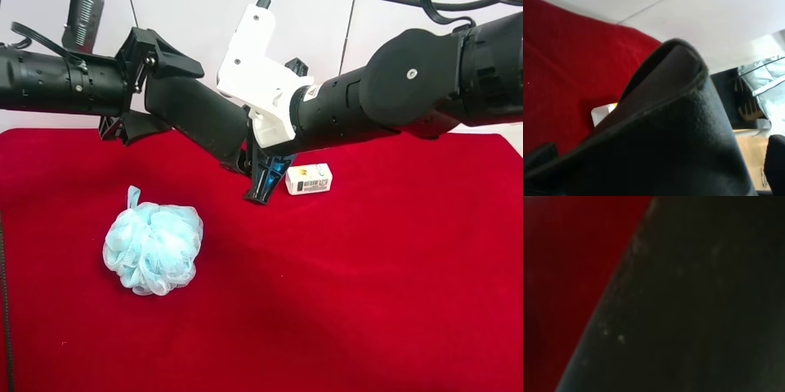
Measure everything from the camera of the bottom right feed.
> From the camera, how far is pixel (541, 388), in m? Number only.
0.308
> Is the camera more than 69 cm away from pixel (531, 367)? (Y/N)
N
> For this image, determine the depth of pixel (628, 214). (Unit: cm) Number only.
35.2
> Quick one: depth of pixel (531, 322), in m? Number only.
0.320
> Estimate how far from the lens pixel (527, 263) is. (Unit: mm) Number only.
329
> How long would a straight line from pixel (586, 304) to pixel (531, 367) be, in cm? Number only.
5.3
